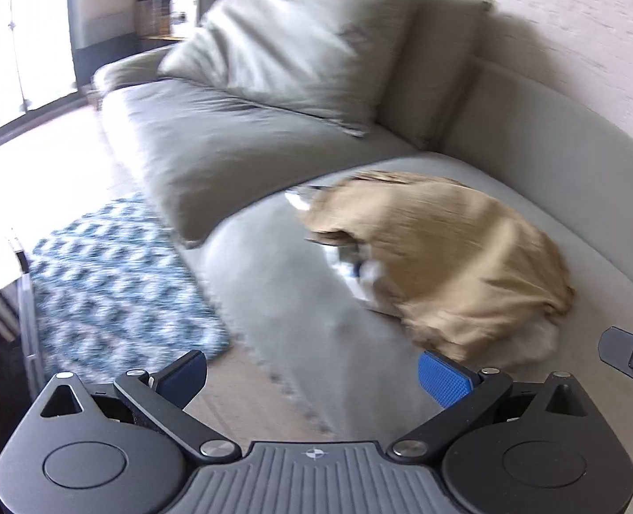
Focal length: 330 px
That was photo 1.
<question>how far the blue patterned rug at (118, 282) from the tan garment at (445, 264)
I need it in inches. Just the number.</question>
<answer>32.9</answer>
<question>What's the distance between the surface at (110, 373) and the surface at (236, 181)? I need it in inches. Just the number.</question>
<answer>19.9</answer>
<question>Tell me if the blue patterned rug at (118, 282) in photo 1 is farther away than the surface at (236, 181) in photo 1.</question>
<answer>Yes.</answer>
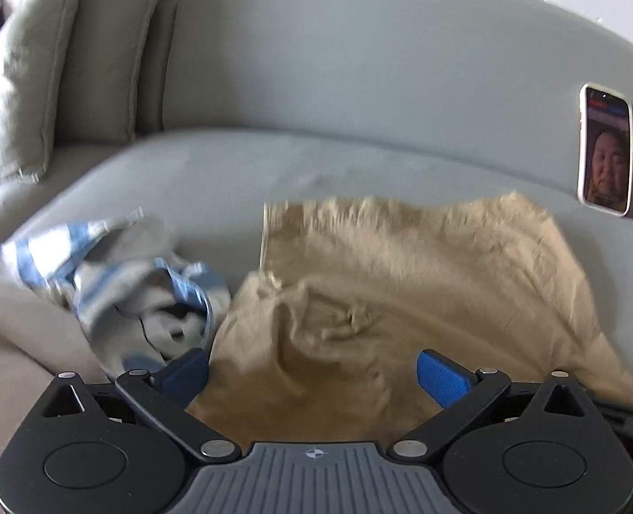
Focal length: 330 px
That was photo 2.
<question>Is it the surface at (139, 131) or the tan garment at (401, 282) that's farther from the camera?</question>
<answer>surface at (139, 131)</answer>
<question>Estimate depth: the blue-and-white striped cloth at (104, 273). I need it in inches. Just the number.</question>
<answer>7.4</answer>
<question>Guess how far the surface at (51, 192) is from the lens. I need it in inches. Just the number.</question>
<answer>14.5</answer>
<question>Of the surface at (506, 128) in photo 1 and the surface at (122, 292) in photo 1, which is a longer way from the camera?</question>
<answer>surface at (122, 292) in photo 1</answer>
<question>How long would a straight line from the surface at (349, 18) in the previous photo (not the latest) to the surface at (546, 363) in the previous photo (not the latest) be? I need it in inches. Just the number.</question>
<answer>30.4</answer>
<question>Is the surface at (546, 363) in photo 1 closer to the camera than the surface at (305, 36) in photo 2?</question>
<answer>Yes.</answer>
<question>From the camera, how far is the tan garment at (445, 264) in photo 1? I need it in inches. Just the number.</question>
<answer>10.5</answer>
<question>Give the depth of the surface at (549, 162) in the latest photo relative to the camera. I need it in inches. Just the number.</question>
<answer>12.5</answer>
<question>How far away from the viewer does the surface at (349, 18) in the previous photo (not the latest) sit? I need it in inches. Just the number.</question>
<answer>24.3</answer>
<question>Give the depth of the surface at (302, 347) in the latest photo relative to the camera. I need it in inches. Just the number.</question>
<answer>5.4</answer>
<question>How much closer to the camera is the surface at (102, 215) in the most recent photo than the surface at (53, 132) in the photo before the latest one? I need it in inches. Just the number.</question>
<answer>52.8</answer>
